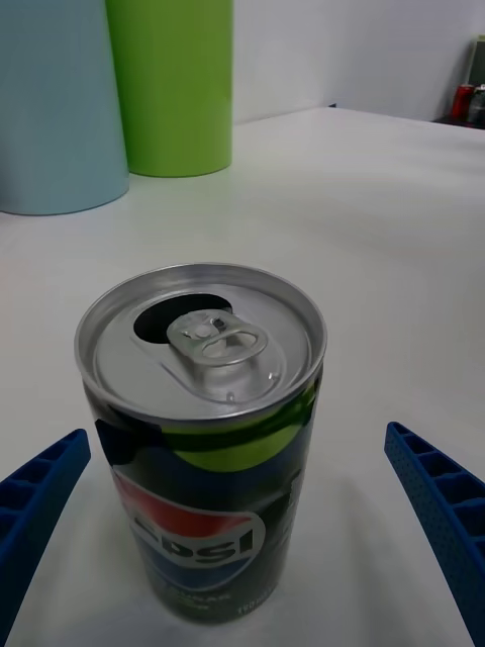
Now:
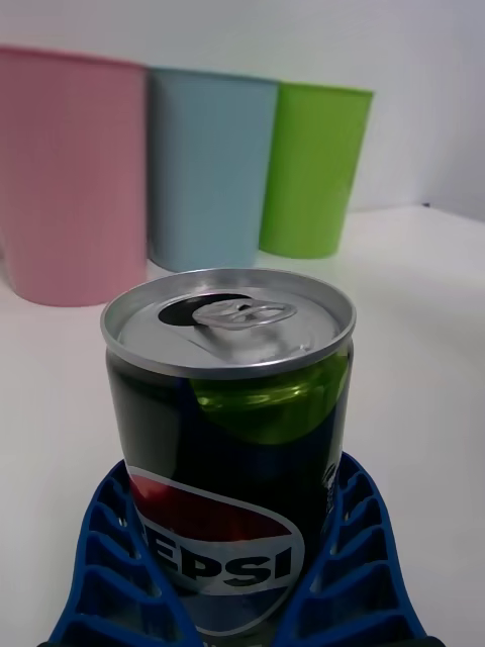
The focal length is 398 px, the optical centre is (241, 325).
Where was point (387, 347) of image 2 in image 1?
[286, 262]
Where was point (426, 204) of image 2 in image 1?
[332, 105]
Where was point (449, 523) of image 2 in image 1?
[365, 477]
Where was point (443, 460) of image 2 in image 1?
[355, 391]
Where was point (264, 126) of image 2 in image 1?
out of view
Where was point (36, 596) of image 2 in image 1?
out of view
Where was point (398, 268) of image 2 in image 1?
[300, 173]
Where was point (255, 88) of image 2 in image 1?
out of view
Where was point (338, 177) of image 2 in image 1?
[209, 64]
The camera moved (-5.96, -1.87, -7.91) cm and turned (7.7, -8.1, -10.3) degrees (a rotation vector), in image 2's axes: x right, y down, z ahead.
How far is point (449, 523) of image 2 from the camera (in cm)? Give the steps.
In image 1: (365, 477)
Lens distortion: small
With the camera's turn undone = (365, 477) rotated by (-7.7, 8.1, 10.3) degrees = (402, 581)
Shift in y = 581 − 523 = 58 px
Pixels from centre = 581 − 325 = 256 px
Depth = (focal length × move down − pixels from centre × move ahead) / shift = (398 × (-1.87) − 256 × (-7.91)) / 58 = (-744.26 − (-2024.96)) / 58 = 1280.7 / 58 = 22.1 cm
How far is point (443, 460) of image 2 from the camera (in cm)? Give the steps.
In image 1: (355, 391)
Lens distortion: small
With the camera's turn undone = (355, 391) rotated by (-7.7, 8.1, 10.3) degrees = (404, 479)
Shift in x = 404 − 443 = -39 px
Pixels from centre = 404 − 241 = 163 px
Depth = (focal length × move right − pixels from centre × move ahead) / shift = (398 × (-5.96) − 163 × (-7.91)) / (-39) = (-2372.08 − (-1289.33)) / (-39) = -1082.75 / (-39) = 27.8 cm
